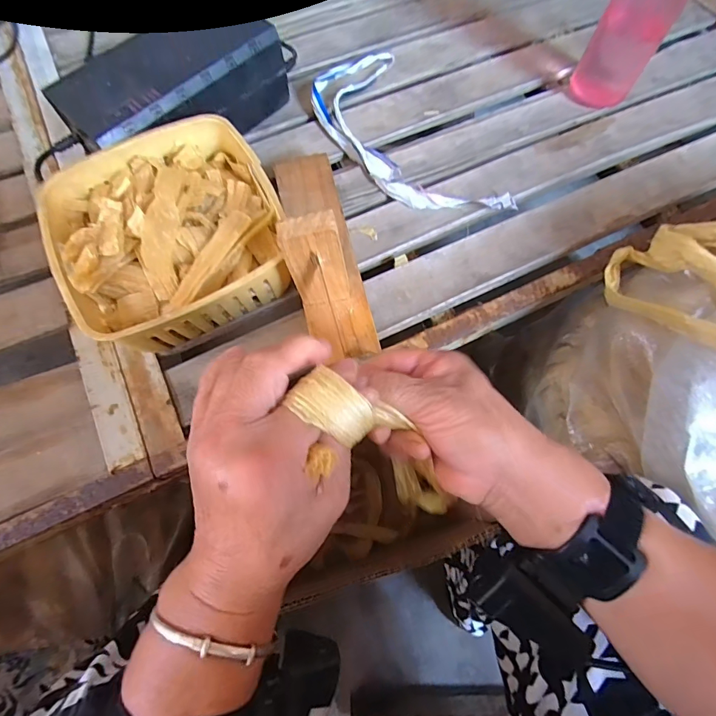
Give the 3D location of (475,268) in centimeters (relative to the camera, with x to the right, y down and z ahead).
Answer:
(11.9, -9.0, 41.8)

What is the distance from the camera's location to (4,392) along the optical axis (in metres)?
0.37

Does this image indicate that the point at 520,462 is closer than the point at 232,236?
Yes

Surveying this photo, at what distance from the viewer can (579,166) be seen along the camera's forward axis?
0.45 metres

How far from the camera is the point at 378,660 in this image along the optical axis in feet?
1.95

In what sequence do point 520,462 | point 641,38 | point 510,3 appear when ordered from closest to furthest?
1. point 520,462
2. point 641,38
3. point 510,3

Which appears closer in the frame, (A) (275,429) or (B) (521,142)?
(A) (275,429)

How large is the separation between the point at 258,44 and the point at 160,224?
0.23 m

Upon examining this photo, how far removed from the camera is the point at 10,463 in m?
0.35

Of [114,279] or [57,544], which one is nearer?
[114,279]

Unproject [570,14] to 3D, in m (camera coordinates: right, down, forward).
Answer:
(0.288, -0.465, 0.559)

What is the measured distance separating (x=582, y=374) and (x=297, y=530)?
327 mm

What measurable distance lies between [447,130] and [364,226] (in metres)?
0.17

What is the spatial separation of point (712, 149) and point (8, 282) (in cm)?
77.0

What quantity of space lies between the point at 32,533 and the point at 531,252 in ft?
1.69

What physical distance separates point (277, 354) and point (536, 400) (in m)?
0.39

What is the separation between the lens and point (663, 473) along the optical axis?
0.33 metres

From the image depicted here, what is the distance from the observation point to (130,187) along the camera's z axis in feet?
1.20

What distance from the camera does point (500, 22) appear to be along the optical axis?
54.7 cm

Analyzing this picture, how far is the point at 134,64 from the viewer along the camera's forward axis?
0.40m

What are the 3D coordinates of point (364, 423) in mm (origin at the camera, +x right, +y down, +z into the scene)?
(4, 32, 204)

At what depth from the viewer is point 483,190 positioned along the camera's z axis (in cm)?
44.3

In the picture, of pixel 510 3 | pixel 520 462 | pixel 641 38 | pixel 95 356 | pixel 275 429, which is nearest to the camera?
pixel 275 429
